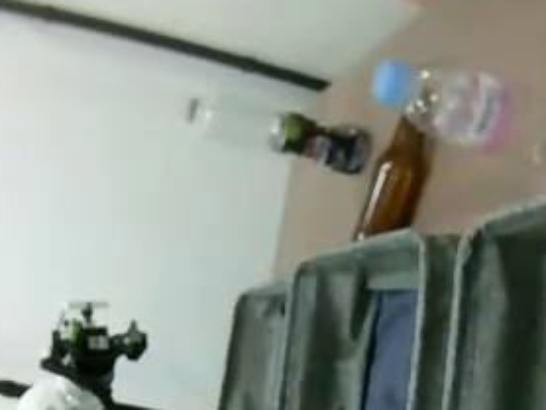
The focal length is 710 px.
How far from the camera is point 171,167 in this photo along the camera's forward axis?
6.225 feet

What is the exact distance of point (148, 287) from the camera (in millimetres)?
1769

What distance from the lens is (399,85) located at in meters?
0.492

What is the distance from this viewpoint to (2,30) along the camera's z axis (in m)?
1.873

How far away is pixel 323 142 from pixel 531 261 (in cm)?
49.2

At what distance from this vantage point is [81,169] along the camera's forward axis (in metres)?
1.819

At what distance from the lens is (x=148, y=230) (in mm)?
1821

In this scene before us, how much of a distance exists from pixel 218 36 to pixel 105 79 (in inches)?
13.52

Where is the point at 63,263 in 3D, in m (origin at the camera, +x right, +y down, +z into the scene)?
(-0.521, 0.142, 1.725)

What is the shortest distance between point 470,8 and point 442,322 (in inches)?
16.11

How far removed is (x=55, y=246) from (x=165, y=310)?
1.058 feet

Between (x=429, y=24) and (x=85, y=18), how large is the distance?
4.441ft

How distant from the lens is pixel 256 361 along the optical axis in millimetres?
1094

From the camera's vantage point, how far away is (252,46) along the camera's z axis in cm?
201.2

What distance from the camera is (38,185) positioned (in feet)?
5.800

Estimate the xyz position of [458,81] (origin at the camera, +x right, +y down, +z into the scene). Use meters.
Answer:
(0.133, -0.090, 0.498)

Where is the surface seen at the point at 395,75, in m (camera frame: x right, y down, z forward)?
(0.086, -0.092, 0.491)

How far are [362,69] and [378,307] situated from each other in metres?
0.431
